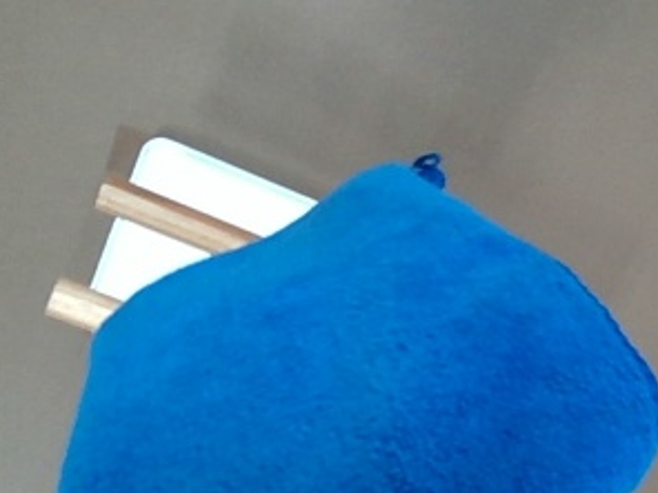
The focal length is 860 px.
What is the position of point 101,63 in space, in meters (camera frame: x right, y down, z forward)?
(-0.109, -0.087, 0.448)

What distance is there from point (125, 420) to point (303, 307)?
43 millimetres

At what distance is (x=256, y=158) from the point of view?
0.458 m

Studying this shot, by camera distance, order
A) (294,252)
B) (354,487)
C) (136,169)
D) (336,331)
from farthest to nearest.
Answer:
(136,169) > (294,252) > (336,331) > (354,487)

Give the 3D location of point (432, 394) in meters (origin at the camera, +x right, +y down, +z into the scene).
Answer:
(0.020, 0.028, 0.163)

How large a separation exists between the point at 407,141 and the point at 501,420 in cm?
31.6

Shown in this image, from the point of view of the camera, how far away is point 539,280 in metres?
0.185

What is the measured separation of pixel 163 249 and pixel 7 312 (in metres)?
0.083

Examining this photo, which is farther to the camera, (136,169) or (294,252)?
(136,169)

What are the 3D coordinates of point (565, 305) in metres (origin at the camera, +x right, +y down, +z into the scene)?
(0.051, 0.013, 0.181)

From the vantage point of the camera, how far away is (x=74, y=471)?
170 mm

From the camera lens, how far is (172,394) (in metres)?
0.174

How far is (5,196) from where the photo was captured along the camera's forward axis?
17.62 inches

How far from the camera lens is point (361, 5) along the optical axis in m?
0.457

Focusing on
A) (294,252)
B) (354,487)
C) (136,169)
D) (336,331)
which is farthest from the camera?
(136,169)

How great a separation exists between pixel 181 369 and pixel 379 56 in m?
0.312

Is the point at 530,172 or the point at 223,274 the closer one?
the point at 223,274

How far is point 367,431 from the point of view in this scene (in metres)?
0.158

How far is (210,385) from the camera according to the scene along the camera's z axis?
17.4cm

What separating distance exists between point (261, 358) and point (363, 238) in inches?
1.57

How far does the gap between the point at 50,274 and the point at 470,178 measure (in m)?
0.222

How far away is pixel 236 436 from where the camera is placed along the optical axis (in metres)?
0.163
